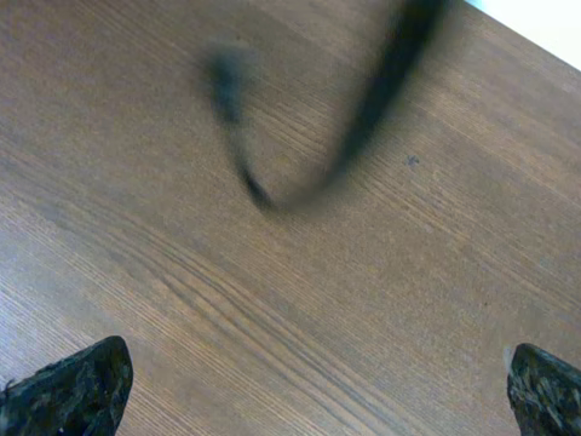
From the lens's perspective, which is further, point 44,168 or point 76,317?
point 44,168

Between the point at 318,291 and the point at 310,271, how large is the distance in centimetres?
1.8

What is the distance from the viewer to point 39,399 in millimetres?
69

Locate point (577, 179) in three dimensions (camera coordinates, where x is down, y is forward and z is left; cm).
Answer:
(-3.7, 35.7, -27.9)

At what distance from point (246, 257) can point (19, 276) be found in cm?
17.6

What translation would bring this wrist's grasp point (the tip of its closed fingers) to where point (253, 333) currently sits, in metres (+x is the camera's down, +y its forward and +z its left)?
(0.057, 0.222, 0.036)

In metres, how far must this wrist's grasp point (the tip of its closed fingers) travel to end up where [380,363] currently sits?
0.24

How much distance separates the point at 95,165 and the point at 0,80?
121 millimetres

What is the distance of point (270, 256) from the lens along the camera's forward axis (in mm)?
333

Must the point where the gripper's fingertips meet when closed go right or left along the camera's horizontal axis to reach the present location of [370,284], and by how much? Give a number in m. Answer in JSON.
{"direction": "right", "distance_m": 0.061}

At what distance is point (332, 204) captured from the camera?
0.35 m

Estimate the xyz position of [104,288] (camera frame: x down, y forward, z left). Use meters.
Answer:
(0.056, 0.323, 0.146)

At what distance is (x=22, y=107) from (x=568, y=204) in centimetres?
50.6

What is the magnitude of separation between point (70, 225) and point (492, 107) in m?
0.40

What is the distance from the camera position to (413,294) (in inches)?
12.83

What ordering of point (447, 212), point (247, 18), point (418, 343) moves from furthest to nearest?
point (247, 18)
point (447, 212)
point (418, 343)

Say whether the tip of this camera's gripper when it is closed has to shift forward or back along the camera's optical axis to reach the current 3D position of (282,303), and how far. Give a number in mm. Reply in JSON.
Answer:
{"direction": "forward", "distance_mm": 228}

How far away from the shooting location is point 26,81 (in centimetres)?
37.0

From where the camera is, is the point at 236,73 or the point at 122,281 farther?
the point at 236,73

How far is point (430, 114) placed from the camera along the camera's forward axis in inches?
14.65

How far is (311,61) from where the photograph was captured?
0.38 meters

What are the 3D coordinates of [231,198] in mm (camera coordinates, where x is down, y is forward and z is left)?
(-17, 345, 50)

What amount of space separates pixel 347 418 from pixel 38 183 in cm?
31.8

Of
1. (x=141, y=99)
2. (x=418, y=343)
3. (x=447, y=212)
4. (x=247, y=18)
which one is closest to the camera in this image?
(x=418, y=343)

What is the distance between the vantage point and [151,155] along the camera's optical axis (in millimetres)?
354

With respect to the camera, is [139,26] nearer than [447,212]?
No

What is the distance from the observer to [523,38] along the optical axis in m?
0.40
